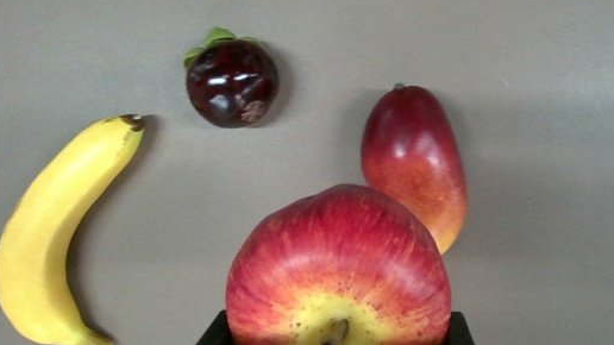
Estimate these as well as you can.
Going by the photo, to move the oblong red-yellow mango to where the dark maroon round fruit at (231, 81) is, would you go right or left?
left
Is the width of the dark maroon round fruit at (231, 81) under 10 cm?
yep
In the image, should the oblong red-yellow mango move up or down to reach the dark maroon round fruit at (231, 81)?
up
